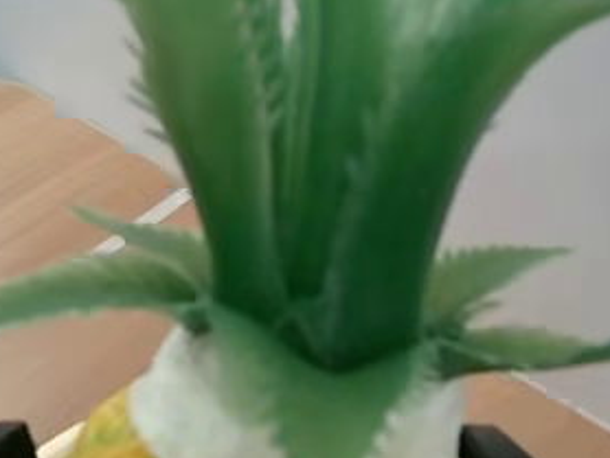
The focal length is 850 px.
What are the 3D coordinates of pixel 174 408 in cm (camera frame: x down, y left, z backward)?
(1.8, 1.3, -8.7)

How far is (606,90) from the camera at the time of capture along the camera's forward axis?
30.1cm

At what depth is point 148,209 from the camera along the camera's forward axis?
53.7 cm

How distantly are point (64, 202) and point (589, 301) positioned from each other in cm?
32.7

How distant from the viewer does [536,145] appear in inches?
13.34

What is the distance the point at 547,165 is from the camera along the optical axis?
34.0 cm

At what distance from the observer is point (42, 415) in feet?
1.376

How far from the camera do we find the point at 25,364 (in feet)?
1.454

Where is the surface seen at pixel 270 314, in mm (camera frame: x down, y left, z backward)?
(9, 3, -89)

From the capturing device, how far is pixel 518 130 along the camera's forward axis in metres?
0.340

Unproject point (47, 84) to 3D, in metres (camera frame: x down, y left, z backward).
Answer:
(-0.101, 0.179, -0.602)

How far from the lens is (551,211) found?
0.353m

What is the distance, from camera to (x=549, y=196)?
0.349m

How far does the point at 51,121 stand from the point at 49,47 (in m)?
0.057
